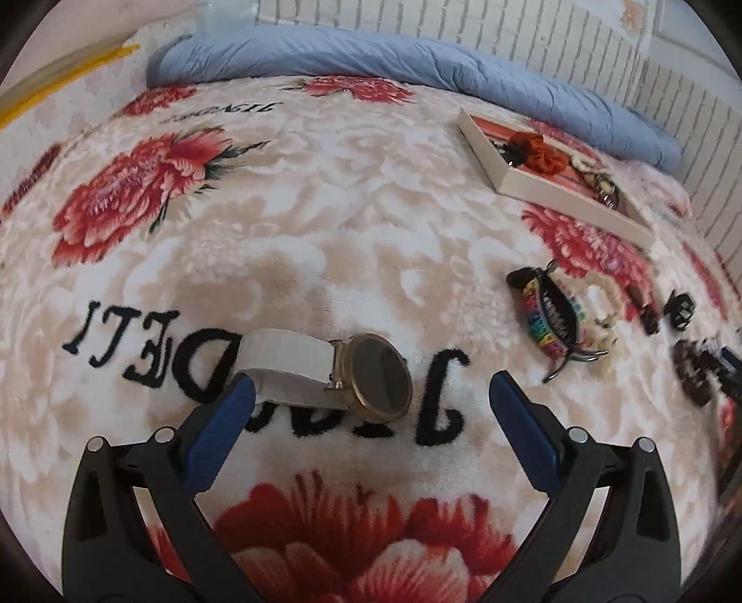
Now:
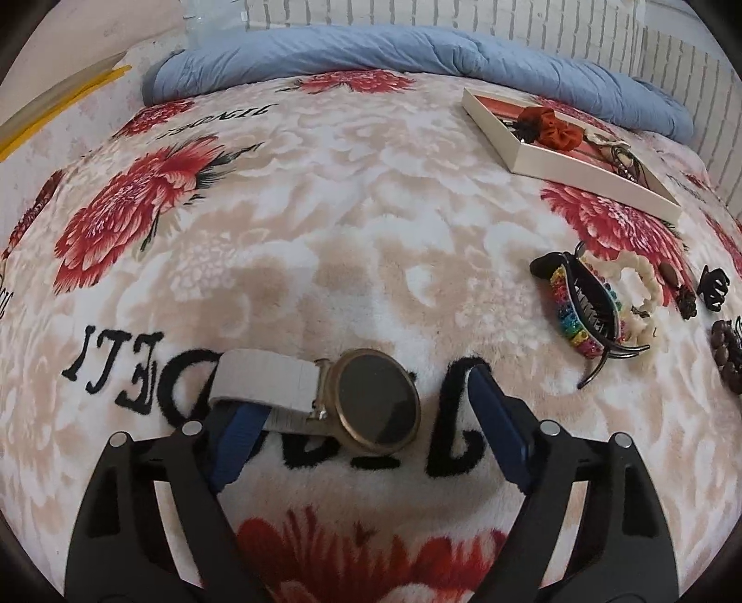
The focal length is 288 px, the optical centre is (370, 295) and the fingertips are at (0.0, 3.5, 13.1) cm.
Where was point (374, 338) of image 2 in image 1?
[373, 327]
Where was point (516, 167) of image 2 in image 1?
[502, 188]
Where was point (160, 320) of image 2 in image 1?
[176, 300]
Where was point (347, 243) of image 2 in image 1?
[350, 244]
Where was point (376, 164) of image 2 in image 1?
[377, 176]
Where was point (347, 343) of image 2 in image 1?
[349, 330]
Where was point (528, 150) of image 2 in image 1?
[514, 173]
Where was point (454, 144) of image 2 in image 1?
[447, 162]
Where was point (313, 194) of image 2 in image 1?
[319, 197]
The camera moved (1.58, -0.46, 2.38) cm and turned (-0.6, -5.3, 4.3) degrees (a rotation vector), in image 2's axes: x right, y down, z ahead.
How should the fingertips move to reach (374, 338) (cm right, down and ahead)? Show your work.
Match in image 1: (373, 327)
Lens distortion: small
With the camera's turn undone = (373, 327) rotated by (0.6, 5.3, -4.3) degrees = (402, 323)
Disparity in x = 402 - 374 = 28 px
Pixels from centre = 402 - 370 = 32 px
Depth = (focal length · move right - pixels from centre · move ahead) / disparity = (288 · 1.58 - 32 · 2.38) / 28 = (455.04 - 76.16) / 28 = 378.88 / 28 = 13.5 cm
Right of the camera = (x - centre x) · depth / focal length = (374 - 370) · 13.5 / 288 = 0.2 cm
Down from the camera = (y - centre y) · depth / focal length = (338 - 295) · 13.5 / 288 = 2.0 cm
Offset = (right, down, depth) - fingertips = (0.2, 2.0, 13.5) - (0.0, 3.5, 13.1) = (0.2, -1.5, 0.4) cm
Between the fingers? maybe
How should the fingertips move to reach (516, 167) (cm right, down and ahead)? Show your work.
Match in image 1: (502, 188)
Lens distortion: too large to triangulate
Depth by eye ≈ 23.5 cm
Right of the camera ≈ 14.3 cm
Down from the camera ≈ -12.6 cm
Offset = (right, down, depth) - fingertips = (14.3, -12.6, 23.5) - (0.0, 3.5, 13.1) = (14.3, -16.1, 10.4) cm
Between the fingers? no
